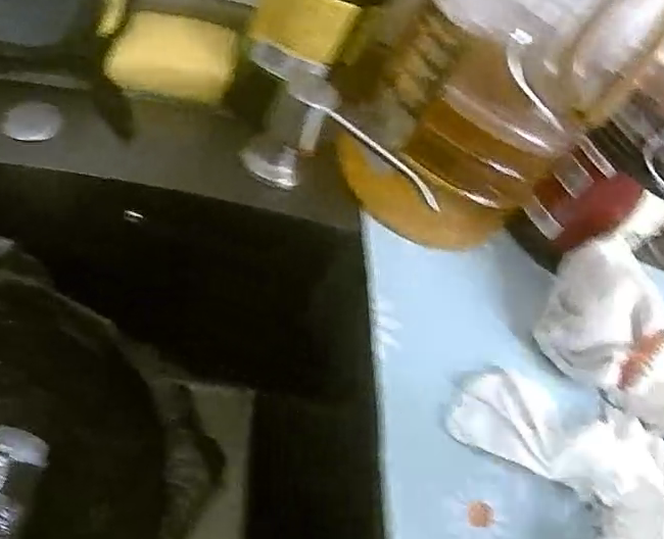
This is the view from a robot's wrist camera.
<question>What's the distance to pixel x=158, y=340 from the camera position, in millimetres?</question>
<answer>421 mm</answer>
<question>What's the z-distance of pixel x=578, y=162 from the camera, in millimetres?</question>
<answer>358 mm</answer>
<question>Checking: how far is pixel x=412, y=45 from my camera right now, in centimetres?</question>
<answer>31.4 cm</answer>
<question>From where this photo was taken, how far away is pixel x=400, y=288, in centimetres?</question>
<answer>34.0 cm</answer>
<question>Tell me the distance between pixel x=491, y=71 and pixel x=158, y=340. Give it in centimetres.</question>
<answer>27.6 cm</answer>
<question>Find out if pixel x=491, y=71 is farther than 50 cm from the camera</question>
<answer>no</answer>
